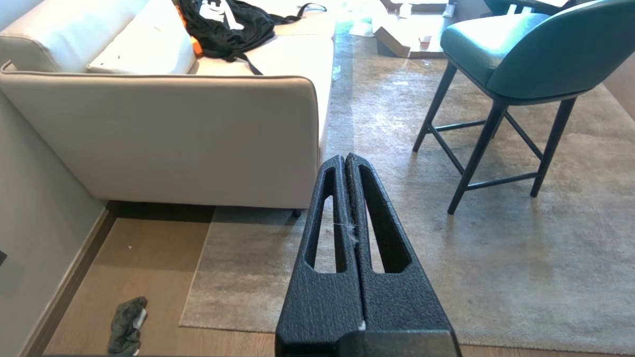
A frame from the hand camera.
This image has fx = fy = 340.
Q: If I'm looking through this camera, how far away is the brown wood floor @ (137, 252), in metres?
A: The brown wood floor @ (137, 252) sits about 1.278 m away.
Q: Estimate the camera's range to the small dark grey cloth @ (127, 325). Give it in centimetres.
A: That's 107.7 cm.
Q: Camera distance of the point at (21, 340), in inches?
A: Its depth is about 39.4 in.
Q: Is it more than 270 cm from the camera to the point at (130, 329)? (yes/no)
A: No.
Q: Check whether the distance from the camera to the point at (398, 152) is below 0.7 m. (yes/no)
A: No.
